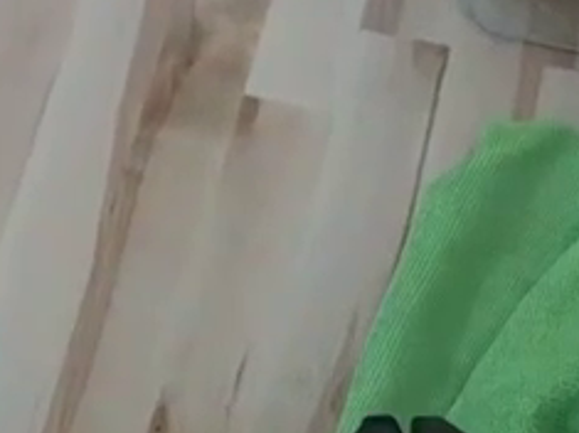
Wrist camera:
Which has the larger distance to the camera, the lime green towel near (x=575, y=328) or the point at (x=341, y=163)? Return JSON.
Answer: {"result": "point at (x=341, y=163)"}
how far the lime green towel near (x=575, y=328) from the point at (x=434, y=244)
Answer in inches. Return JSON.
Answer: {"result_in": 2.5}
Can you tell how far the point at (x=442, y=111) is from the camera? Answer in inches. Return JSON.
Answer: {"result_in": 14.4}
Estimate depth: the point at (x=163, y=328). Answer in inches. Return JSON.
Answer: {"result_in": 13.6}
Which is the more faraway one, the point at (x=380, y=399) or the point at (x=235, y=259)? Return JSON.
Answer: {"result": "point at (x=235, y=259)"}
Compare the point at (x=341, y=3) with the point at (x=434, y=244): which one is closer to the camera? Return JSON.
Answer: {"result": "point at (x=434, y=244)"}
